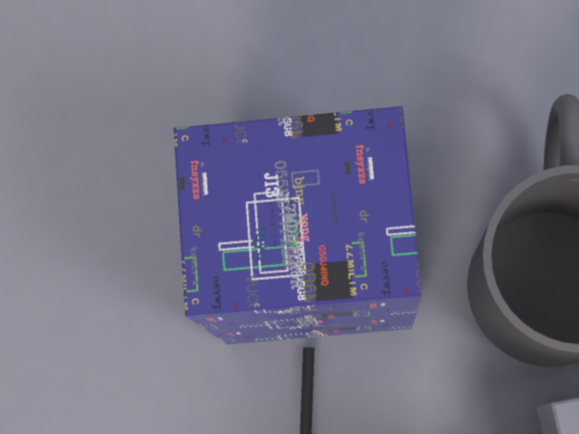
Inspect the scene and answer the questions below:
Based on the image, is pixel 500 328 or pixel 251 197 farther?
pixel 500 328

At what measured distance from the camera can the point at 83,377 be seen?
1.733 ft

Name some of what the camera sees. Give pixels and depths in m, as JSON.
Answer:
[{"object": "mug", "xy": [535, 256], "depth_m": 0.520}]

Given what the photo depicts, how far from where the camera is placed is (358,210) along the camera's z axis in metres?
0.412

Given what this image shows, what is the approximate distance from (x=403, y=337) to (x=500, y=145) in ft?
0.313

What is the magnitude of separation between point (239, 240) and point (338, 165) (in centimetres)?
4.3

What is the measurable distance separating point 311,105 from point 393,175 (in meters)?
0.137

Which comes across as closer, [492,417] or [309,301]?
[309,301]

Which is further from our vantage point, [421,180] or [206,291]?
[421,180]

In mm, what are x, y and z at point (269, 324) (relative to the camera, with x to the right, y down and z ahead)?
(-8, 40, 456)

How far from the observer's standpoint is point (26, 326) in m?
0.534

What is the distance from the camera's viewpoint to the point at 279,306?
408 millimetres

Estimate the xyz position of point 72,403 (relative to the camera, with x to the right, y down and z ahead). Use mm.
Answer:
(-94, 81, 527)

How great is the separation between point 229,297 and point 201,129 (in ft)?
0.195

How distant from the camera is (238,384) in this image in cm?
52.3

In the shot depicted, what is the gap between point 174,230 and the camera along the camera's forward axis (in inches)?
21.17

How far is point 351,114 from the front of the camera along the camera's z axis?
419 mm

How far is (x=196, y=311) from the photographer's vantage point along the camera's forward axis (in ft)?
1.344
